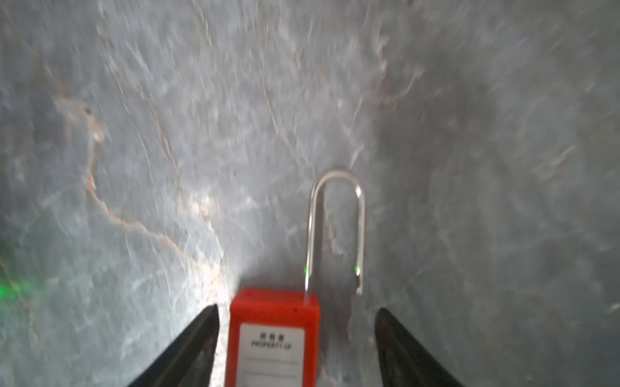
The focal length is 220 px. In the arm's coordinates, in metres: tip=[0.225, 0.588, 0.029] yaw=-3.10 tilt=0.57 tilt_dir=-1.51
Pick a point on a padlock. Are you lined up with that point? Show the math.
Padlock: at (273, 338)
Spot straight below the gripper: (293, 317)
Error right in the picture ≈ -0.009 m
Error up in the picture ≈ -0.009 m
Picture right, in the arm's axes = (cos(yaw), sin(yaw)) = (cos(-3.10), sin(-3.10)) = (-0.999, -0.042)
Picture up, in the arm's axes = (-sin(yaw), cos(yaw)) = (0.042, -0.999)
Move = error right × picture right + error up × picture up = -0.009 × (-0.999, -0.042) + (-0.009) × (0.042, -0.999) = (0.009, 0.009) m
Target = tip + move = (0.225, 0.588) + (0.009, 0.009) = (0.234, 0.597) m
Distance to move = √(0.009² + 0.009²) = 0.013 m
Lined up (within 0.02 m)? 0.013 < 0.02, so yes
